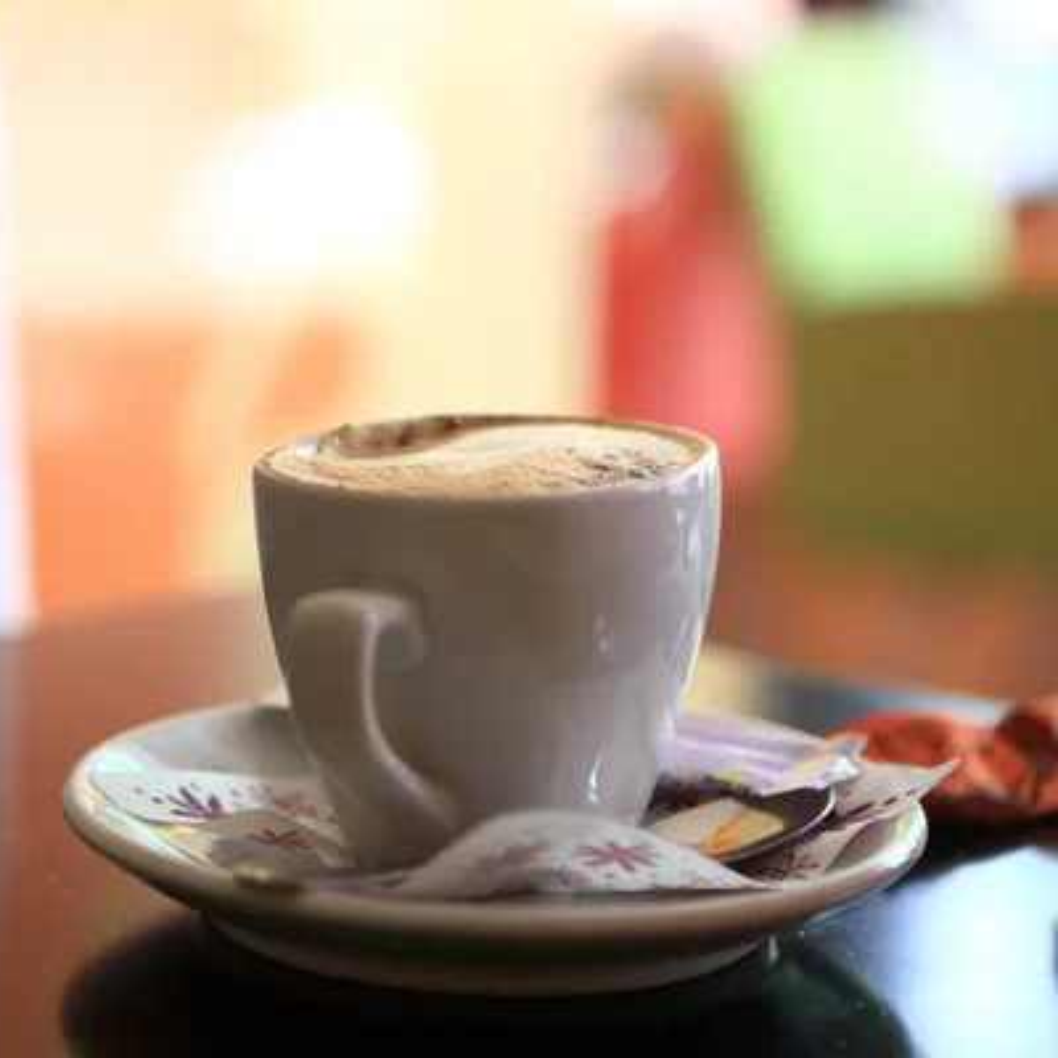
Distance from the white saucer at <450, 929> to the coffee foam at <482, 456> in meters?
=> About 0.095 metres apart.
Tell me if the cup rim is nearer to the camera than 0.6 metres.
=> yep
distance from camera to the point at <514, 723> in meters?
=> Roughly 0.520 metres.
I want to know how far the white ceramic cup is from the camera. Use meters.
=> It's roughly 0.513 metres from the lens.
